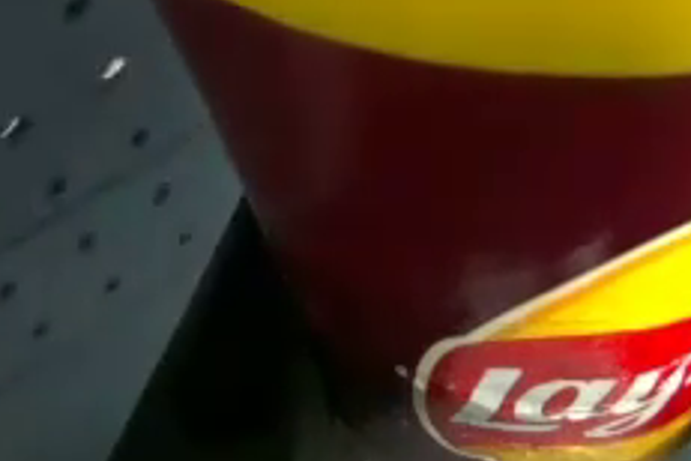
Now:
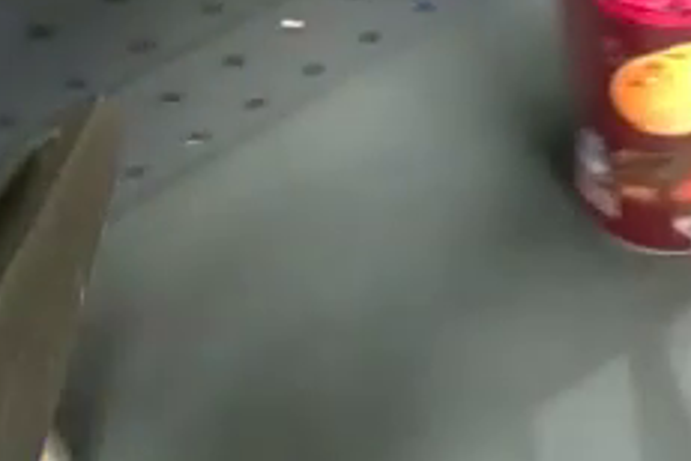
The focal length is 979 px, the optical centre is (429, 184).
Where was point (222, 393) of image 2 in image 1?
out of view
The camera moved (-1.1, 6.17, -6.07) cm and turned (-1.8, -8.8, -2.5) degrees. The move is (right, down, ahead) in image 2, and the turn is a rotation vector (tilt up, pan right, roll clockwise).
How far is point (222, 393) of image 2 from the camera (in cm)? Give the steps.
Match in image 1: out of view, so can't triangulate
Depth by eye ≈ 31.4 cm
